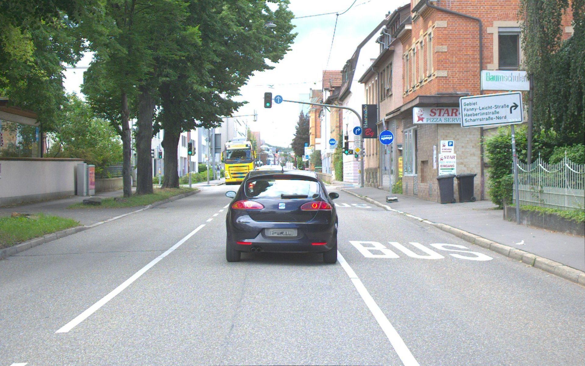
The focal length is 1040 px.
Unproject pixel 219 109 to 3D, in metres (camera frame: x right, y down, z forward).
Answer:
(-4.00, -3.88, 58.53)

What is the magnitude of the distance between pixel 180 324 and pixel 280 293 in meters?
2.48

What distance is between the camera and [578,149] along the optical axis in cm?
2775

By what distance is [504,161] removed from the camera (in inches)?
1278

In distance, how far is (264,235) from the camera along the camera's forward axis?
49.9 feet

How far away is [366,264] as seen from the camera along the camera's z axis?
52.5 feet

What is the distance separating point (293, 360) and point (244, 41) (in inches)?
1881

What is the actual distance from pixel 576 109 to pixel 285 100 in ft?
131

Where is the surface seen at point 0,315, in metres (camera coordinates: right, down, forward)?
(-3.09, 1.43, 11.10)

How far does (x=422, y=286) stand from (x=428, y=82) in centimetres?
3195

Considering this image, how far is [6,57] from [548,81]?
69.8 feet

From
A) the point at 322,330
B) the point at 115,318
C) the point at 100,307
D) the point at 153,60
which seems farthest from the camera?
the point at 153,60

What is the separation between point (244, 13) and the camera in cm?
5483

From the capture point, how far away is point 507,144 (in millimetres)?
32390

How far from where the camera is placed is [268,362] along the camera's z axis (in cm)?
806

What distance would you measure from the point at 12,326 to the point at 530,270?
8359 mm

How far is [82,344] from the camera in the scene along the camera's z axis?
902cm

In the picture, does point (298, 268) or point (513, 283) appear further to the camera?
point (298, 268)

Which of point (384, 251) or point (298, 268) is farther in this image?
point (384, 251)

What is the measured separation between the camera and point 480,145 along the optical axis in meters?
39.4

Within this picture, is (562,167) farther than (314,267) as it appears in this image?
Yes

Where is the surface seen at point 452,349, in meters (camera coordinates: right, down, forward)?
(1.37, 1.44, 8.86)

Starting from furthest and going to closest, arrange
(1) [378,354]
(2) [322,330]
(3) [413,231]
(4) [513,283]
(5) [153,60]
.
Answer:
(5) [153,60], (3) [413,231], (4) [513,283], (2) [322,330], (1) [378,354]
